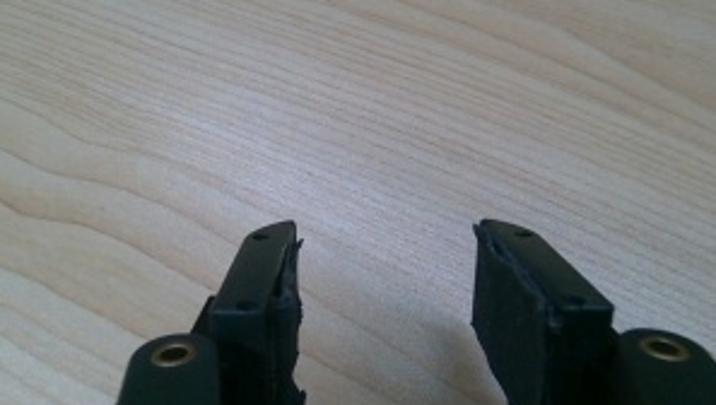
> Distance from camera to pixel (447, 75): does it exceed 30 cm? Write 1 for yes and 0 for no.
0
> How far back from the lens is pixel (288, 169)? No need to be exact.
approx. 15 cm
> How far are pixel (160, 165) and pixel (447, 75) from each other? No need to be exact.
approx. 9 cm
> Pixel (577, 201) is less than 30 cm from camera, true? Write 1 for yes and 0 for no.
1
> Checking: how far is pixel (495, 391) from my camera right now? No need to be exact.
approx. 11 cm
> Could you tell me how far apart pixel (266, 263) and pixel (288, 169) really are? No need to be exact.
approx. 7 cm
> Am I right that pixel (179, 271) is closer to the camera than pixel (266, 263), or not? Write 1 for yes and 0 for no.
0
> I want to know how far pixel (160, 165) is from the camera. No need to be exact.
approx. 15 cm
